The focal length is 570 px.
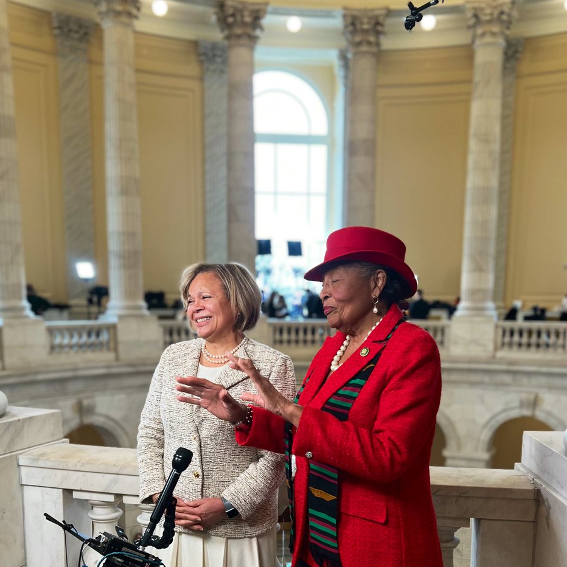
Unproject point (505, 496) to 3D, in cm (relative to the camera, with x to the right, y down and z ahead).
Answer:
(96, 92, 245)

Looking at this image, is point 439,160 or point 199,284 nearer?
point 199,284

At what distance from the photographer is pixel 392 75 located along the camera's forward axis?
55.3ft

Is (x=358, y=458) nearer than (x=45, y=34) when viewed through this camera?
Yes

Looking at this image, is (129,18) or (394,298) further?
(129,18)

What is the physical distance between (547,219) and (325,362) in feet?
51.8

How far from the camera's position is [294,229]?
61.8 feet

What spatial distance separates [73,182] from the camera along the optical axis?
15.0m

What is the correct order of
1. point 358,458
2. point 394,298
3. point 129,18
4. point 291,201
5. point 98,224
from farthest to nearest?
point 291,201 > point 98,224 > point 129,18 > point 394,298 > point 358,458

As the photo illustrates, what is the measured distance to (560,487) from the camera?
2333 millimetres

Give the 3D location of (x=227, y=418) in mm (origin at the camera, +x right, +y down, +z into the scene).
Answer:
(-186, 445, 1867)

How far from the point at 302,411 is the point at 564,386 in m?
11.6

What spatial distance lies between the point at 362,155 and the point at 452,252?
4.94m

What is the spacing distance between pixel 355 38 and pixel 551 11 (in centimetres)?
565

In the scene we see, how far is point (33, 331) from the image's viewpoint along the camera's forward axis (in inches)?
422

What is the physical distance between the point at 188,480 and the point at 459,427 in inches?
449

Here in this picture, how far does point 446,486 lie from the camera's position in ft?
8.09

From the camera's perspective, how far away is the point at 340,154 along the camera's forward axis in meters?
18.0

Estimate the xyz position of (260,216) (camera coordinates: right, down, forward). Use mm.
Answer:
(-760, -2205, 18830)

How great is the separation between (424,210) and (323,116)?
15.1 feet

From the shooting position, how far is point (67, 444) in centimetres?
312

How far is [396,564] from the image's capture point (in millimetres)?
1730

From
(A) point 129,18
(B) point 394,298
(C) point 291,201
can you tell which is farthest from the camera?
(C) point 291,201
